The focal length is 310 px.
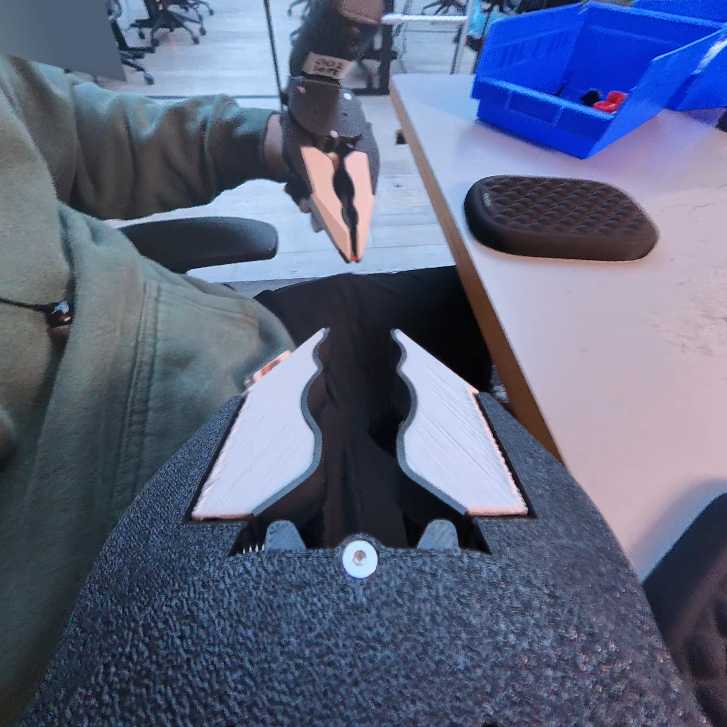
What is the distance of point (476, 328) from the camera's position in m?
0.35

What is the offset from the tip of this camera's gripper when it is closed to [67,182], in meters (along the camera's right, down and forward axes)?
(-0.295, -0.166, 0.152)

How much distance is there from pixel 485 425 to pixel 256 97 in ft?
11.03

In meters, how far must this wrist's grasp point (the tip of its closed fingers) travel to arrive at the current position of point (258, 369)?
0.10

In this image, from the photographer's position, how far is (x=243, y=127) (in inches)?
13.02

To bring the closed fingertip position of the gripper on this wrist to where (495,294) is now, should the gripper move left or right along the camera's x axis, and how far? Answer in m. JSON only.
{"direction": "right", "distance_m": 0.114}

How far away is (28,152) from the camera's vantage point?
0.17 meters

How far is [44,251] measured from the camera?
15.6cm

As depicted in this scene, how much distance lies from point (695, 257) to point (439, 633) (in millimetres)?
432

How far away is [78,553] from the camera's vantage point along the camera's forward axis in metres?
0.13

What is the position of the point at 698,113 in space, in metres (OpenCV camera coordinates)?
(0.573, -0.429, 0.523)

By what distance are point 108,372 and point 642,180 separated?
0.58 metres

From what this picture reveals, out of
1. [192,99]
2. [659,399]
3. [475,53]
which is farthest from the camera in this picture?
[475,53]

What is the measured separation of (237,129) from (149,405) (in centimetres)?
33.0

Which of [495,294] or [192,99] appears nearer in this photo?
[495,294]

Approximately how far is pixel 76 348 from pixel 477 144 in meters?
0.51

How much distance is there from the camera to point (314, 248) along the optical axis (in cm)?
140.1

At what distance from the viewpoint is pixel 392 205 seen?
1.65 meters

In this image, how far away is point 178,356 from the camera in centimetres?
17.3

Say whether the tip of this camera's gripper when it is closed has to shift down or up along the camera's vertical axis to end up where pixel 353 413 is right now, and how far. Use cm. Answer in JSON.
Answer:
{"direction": "down", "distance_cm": 6.2}

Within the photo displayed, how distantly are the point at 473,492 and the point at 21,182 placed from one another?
0.27 m

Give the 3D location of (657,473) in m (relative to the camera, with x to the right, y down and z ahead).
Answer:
(0.176, 0.066, 0.183)

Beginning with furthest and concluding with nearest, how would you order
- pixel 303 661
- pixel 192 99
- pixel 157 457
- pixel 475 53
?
pixel 475 53
pixel 192 99
pixel 157 457
pixel 303 661

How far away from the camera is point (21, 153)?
6.72 inches

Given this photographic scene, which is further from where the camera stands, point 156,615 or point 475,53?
point 475,53

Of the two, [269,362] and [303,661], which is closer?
[303,661]

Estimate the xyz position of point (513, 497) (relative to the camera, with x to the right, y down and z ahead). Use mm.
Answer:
(32, 29, 66)
